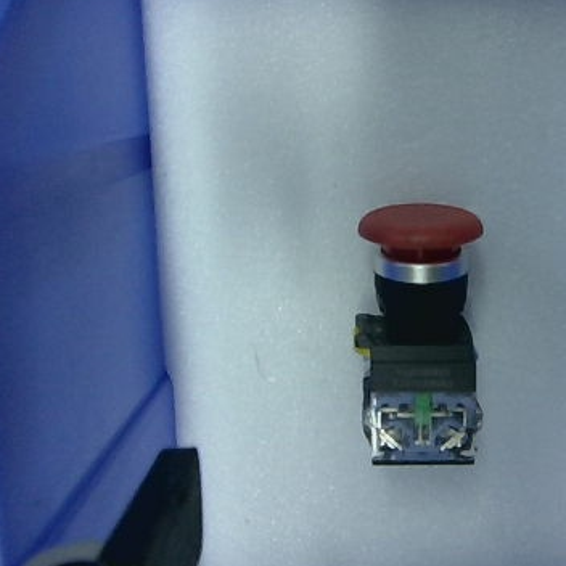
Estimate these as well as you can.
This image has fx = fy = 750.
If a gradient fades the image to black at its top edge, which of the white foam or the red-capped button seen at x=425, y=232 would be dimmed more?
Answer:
The white foam
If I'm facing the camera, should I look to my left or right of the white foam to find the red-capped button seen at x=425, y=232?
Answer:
Left
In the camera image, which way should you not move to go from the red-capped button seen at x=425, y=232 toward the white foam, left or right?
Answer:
Right
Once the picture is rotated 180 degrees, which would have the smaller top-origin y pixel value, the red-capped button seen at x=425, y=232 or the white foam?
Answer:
The red-capped button
